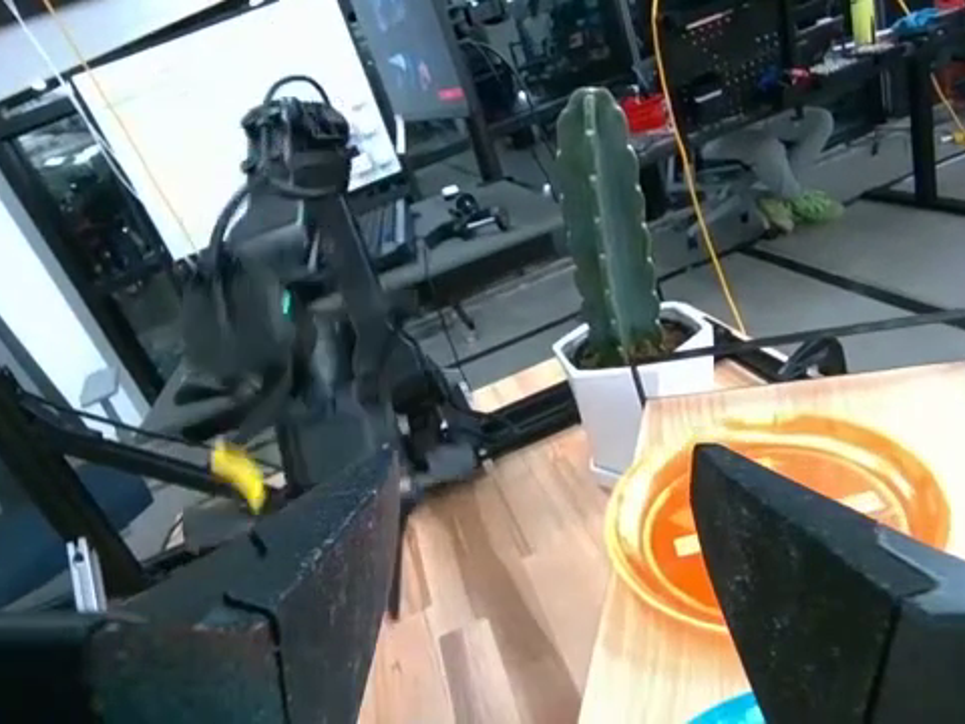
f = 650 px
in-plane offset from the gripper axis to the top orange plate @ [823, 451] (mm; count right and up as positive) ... [176, -116]
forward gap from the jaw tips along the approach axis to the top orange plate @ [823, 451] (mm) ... 222
